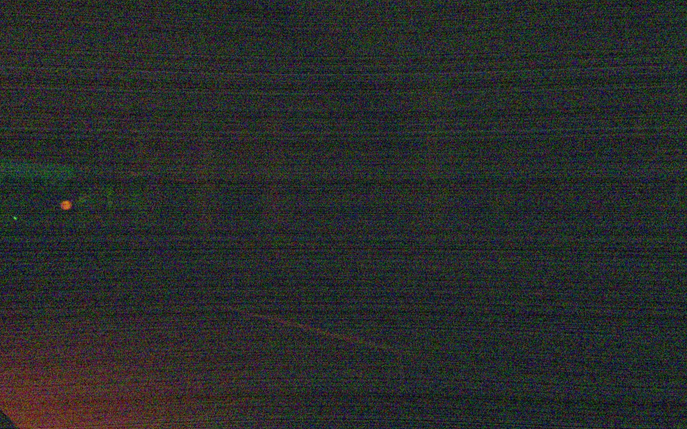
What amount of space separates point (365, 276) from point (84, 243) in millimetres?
21184

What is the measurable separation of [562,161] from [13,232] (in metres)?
46.0

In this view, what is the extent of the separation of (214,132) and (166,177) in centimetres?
500

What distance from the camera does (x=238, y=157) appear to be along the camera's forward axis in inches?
981

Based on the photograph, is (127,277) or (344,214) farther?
(344,214)

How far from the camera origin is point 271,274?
1048 centimetres

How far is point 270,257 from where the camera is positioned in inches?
572

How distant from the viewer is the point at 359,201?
1745 inches

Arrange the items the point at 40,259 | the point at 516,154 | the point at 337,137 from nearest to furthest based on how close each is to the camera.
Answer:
the point at 40,259
the point at 337,137
the point at 516,154

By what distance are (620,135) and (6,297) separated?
82.5ft

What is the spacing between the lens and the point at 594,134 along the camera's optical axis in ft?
68.9

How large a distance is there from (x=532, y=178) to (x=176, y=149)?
1029 inches

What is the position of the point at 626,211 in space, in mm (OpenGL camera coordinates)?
(17457, 194, -26487)

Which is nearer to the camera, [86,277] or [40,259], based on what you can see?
[86,277]

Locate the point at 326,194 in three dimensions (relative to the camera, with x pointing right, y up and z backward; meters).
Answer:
(-2.04, 2.35, -49.52)

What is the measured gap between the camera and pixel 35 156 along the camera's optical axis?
70.9 feet

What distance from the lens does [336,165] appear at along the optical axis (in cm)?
2990

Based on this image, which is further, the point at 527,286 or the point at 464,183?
the point at 464,183

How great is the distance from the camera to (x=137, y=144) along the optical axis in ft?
65.7

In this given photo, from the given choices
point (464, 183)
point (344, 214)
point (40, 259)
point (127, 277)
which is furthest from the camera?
point (344, 214)

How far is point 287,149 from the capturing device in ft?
48.6

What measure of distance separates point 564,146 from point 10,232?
4739 centimetres

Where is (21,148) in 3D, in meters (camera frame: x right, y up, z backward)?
(-15.68, 3.13, -19.49)
